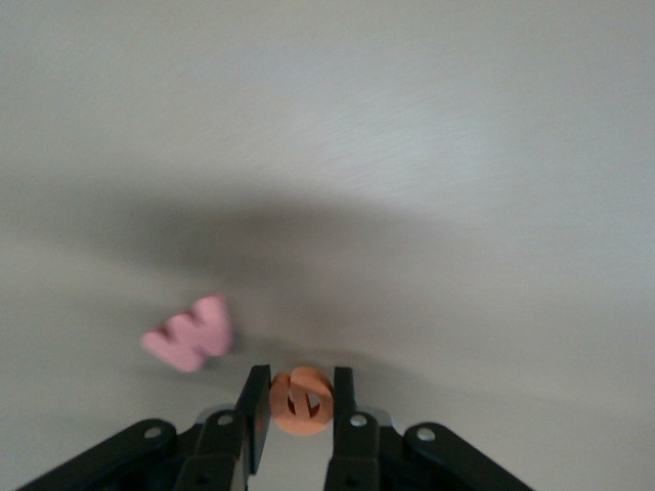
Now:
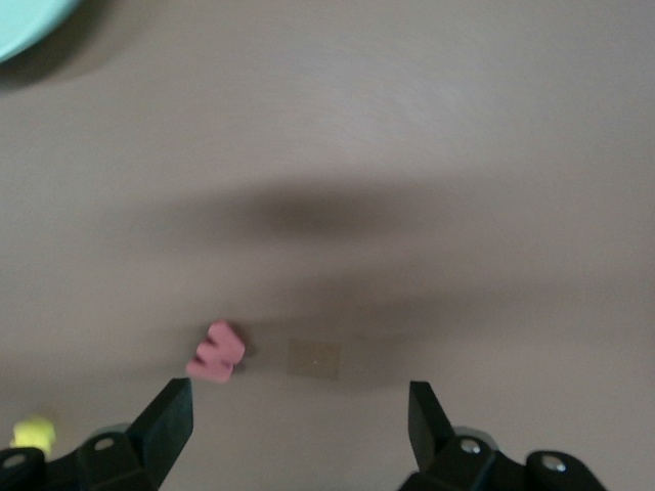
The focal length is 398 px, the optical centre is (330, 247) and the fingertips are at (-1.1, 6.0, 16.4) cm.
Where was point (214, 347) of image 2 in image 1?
[195, 324]
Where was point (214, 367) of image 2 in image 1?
[182, 350]
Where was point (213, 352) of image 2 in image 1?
[191, 331]
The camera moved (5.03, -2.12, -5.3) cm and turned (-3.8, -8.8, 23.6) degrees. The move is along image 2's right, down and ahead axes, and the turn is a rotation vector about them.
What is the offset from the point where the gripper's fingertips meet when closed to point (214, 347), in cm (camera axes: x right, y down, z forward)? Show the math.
Same point in image 1: (195, 324)
Lens distortion: small
Corrected for the turn = (195, 324) rotated by (3.8, 8.8, -23.6) degrees = (294, 329)
Parallax in x = 294 - 214 = 80 px
Pixels from centre = 294 - 330 = -36 px
Depth = (focal length * move right - pixels from centre * move ahead) / parallax = (398 * 5.03 - (-36) * (-5.3)) / 80 = (2001.94 - 190.8) / 80 = 1811.14 / 80 = 22.6 cm
Right of the camera = (x - centre x) * depth / focal length = (214 - 330) * 22.6 / 398 = -6.6 cm
Down from the camera = (y - centre y) * depth / focal length = (347 - 247) * 22.6 / 398 = 5.7 cm
Offset = (right, down, depth) - fingertips = (-6.6, 5.7, 22.6) - (-1.1, 6.0, 16.4) = (-5.5, -0.3, 6.2) cm
Between the fingers? no
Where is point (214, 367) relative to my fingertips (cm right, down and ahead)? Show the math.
Same point in image 1: (182, 350)
Lens distortion: small
Corrected for the turn = (182, 350) rotated by (3.8, 8.8, -23.6) degrees = (293, 356)
Parallax in x = 293 - 214 = 79 px
Pixels from centre = 293 - 330 = -37 px
Depth = (focal length * move right - pixels from centre * move ahead) / parallax = (398 * 5.03 - (-37) * (-5.3)) / 79 = (2001.94 - 196.1) / 79 = 1805.84 / 79 = 22.9 cm
Right of the camera = (x - centre x) * depth / focal length = (214 - 330) * 22.9 / 398 = -6.7 cm
Down from the camera = (y - centre y) * depth / focal length = (367 - 247) * 22.9 / 398 = 6.9 cm
Offset = (right, down, depth) - fingertips = (-6.7, 6.9, 22.9) - (-1.1, 6.0, 16.4) = (-5.6, 0.9, 6.5) cm
Between the fingers? no
